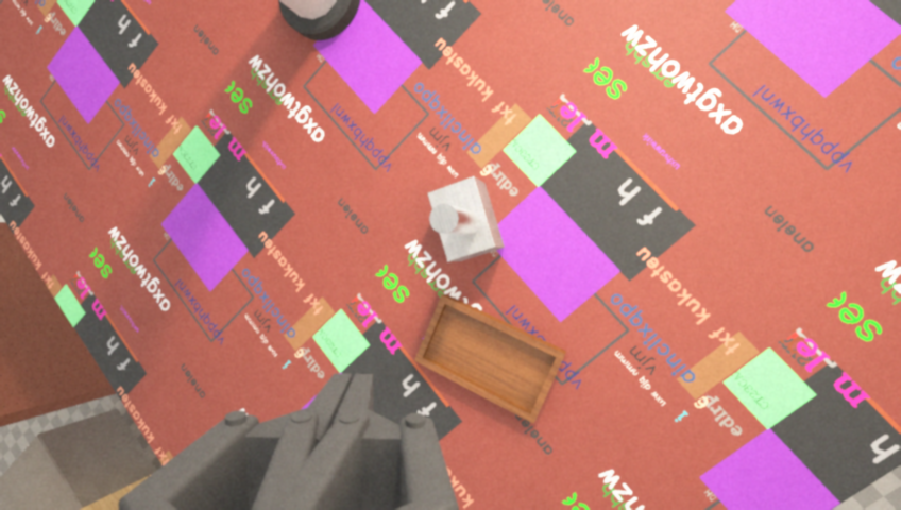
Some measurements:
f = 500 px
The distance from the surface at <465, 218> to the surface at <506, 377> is 170 mm.
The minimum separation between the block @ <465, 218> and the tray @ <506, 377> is 36 mm.
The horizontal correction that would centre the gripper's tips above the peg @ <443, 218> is 85 mm.
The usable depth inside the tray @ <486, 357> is 9 mm.
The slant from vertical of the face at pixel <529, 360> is 90°.
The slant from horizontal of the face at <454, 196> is 0°.
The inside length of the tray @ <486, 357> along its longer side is 115 mm.
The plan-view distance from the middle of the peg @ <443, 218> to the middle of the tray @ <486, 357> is 125 mm.
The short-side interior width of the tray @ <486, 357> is 59 mm.
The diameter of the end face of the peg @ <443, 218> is 23 mm.
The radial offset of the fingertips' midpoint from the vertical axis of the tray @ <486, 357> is 63 mm.
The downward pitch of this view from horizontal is 73°.
